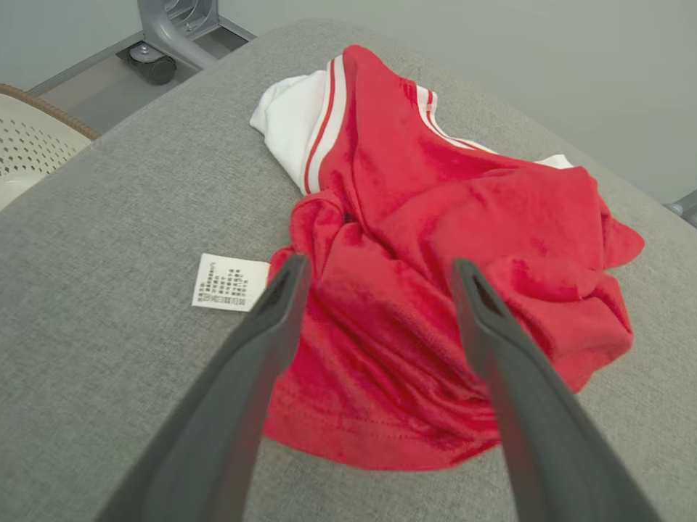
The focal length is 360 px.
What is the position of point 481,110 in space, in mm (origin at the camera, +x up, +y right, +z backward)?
(118, 105, -264)

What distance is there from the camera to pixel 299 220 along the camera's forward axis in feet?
0.52

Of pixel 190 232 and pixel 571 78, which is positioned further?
pixel 571 78

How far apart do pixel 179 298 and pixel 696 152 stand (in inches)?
27.25

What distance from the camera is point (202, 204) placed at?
17.2 centimetres

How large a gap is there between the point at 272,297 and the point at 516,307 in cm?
8.9

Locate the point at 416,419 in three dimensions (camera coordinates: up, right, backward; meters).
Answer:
(-0.060, 0.026, -0.132)

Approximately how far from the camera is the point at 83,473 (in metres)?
0.12

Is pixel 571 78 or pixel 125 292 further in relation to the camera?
pixel 571 78

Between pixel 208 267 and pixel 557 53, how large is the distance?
0.54 meters

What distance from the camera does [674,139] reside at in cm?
46.9

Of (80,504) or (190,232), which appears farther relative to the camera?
(190,232)

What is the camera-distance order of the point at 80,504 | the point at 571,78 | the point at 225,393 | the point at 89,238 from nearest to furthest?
the point at 225,393 < the point at 80,504 < the point at 89,238 < the point at 571,78

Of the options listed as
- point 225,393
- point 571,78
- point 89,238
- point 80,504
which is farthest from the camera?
point 571,78

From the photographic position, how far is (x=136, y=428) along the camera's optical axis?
0.427ft

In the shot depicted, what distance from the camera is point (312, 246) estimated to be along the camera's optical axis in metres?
0.16

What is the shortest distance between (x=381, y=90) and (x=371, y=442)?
17.9 cm

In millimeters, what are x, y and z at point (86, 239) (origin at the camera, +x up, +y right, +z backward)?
(9, -112, -153)

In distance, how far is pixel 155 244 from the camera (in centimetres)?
15.9

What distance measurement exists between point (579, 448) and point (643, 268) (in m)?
0.25

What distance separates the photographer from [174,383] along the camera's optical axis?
13.8 cm

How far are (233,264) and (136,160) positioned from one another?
7.8 centimetres

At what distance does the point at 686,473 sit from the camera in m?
0.17
